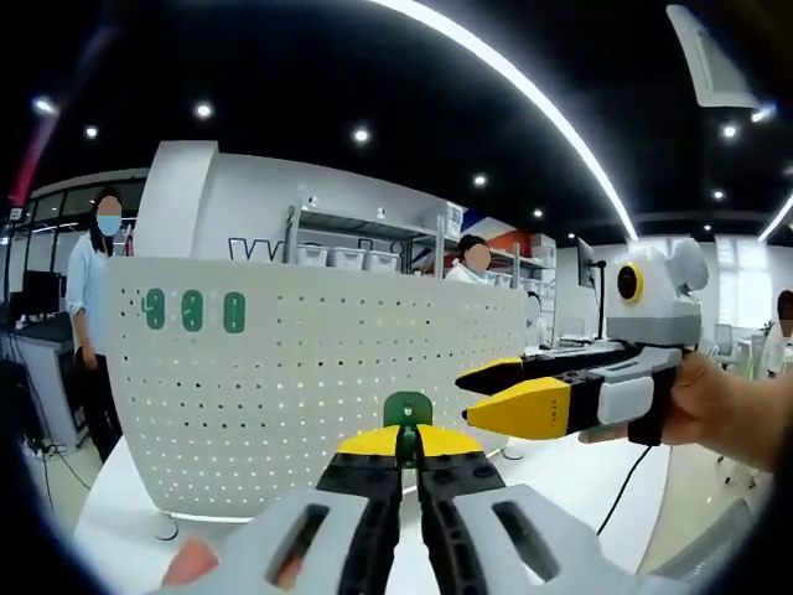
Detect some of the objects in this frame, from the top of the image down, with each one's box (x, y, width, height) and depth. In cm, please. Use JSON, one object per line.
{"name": "white storage bin", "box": [420, 201, 45, 38], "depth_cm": 294.4}
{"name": "metal shelving rack", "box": [284, 205, 272, 128], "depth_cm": 193.4}
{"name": "white storage bin", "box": [530, 234, 26, 34], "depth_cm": 450.0}
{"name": "black computer monitor", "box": [576, 238, 20, 51], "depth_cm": 166.0}
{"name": "white storage bin", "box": [296, 244, 32, 23], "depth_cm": 207.7}
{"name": "white storage bin", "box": [327, 247, 39, 23], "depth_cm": 222.1}
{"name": "white storage bin", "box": [363, 250, 37, 23], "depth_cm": 237.4}
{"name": "white pegboard", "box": [108, 257, 416, 260], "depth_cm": 24.3}
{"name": "white storage bin", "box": [496, 274, 16, 14], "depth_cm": 340.9}

